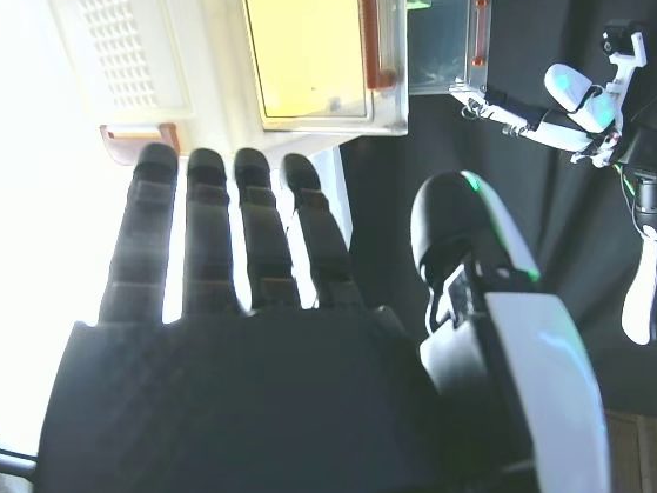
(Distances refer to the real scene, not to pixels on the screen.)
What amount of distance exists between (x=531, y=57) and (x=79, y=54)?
2.711ft

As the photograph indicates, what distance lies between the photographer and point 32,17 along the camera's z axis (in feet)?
0.88

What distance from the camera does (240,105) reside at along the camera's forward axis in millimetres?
228

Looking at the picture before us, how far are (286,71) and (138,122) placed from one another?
0.364 ft

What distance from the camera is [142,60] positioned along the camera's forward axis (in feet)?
0.77

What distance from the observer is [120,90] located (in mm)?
254

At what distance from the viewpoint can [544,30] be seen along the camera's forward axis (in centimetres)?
73.6

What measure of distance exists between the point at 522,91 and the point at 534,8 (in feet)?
0.51

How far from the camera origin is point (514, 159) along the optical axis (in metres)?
0.88

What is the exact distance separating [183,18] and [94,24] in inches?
3.14

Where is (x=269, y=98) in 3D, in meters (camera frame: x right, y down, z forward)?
(-0.036, -0.091, 0.236)

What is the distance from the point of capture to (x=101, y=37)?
242 millimetres

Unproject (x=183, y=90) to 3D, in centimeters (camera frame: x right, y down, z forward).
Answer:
(-8.6, -9.3, 22.8)

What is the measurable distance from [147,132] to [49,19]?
108 millimetres

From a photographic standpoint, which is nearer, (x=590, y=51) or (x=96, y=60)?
(x=96, y=60)

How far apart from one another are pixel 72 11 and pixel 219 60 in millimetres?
123

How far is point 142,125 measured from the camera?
0.26m

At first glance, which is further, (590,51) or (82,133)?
(590,51)

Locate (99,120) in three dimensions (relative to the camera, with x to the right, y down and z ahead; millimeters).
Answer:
(-168, -92, 278)

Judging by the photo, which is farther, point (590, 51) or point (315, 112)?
point (590, 51)

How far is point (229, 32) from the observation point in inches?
8.38
